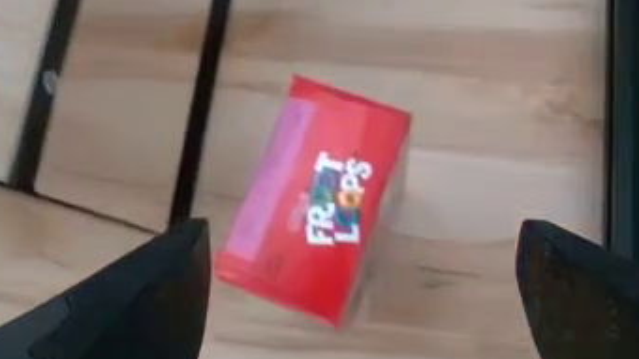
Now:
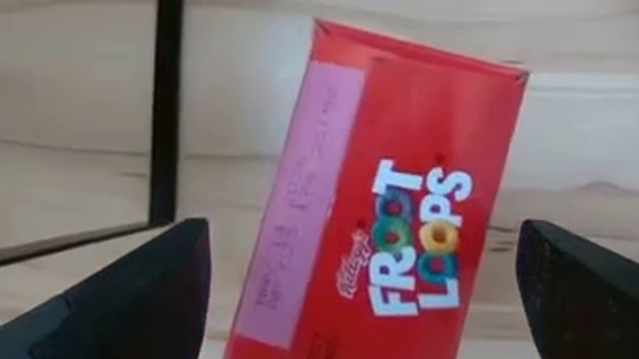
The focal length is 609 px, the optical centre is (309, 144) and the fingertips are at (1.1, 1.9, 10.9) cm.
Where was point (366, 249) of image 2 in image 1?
[306, 203]
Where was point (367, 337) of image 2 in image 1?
[302, 255]
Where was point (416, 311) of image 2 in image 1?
[332, 242]
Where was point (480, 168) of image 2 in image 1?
[377, 161]
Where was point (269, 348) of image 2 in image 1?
[242, 260]
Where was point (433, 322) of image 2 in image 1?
[341, 249]
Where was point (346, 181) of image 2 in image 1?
[299, 164]
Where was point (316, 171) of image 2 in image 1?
[282, 159]
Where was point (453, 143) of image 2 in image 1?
[363, 146]
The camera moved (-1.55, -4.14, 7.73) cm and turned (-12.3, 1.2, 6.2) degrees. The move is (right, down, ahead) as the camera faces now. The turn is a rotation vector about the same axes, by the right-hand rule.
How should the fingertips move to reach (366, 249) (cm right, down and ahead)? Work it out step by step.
In image 1: (306, 203)
Lens distortion: small
Corrected for the turn = (306, 203) rotated by (12.3, -1.2, -6.2) degrees = (292, 73)
Shift in y = 73 - 249 = -176 px
Pixels from centre = 73 - 144 = -71 px
Depth = (focal length * move down - pixels from centre * move ahead) / shift = (609 * (-4.14) - (-71) * 7.73) / (-176) = (-2521.26 - (-548.83)) / (-176) = -1972.43 / (-176) = 11.2 cm
Right of the camera = (x - centre x) * depth / focal length = (366 - 309) * 11.2 / 609 = 1.0 cm
Down from the camera = (y - centre y) * depth / focal length = (249 - 144) * 11.2 / 609 = 1.9 cm
From the fingertips = (right, down, depth) - fingertips = (1.0, 1.9, 11.2) - (1.1, 1.9, 10.9) = (-0.1, 0.0, 0.3) cm
Between the fingers? yes
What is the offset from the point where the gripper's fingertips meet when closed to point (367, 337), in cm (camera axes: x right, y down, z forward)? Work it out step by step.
In image 1: (302, 255)
Lens distortion: small
Corrected for the turn = (302, 255) rotated by (12.3, -1.2, -6.2) degrees = (294, 124)
Shift in y = 124 - 337 = -213 px
Pixels from centre = 124 - 144 = -20 px
Depth = (focal length * move down - pixels from centre * move ahead) / shift = (609 * (-4.14) - (-20) * 7.73) / (-213) = (-2521.26 - (-154.6)) / (-213) = -2366.66 / (-213) = 11.1 cm
Right of the camera = (x - centre x) * depth / focal length = (367 - 309) * 11.1 / 609 = 1.1 cm
Down from the camera = (y - centre y) * depth / focal length = (337 - 144) * 11.1 / 609 = 3.5 cm
From the fingertips = (right, down, depth) - fingertips = (1.1, 3.5, 11.1) - (1.1, 1.9, 10.9) = (0.0, 1.6, 0.2) cm
Between the fingers? maybe
